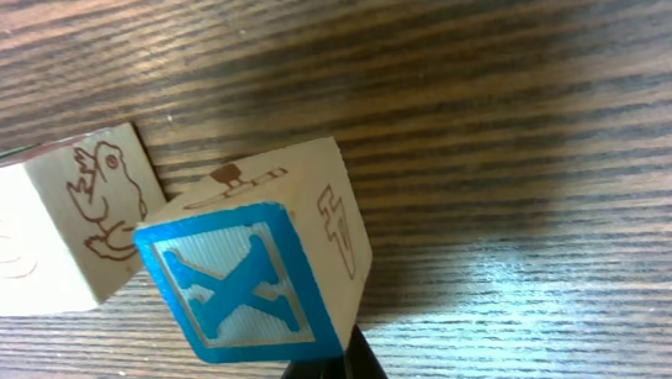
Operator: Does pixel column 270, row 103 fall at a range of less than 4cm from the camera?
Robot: no
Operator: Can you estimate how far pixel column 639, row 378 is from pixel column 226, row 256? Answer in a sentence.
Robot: The distance from pixel column 226, row 256 to pixel column 639, row 378 is 0.095m.
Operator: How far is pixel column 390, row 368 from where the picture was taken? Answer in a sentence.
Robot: The distance from the camera to pixel column 390, row 368 is 0.105m.
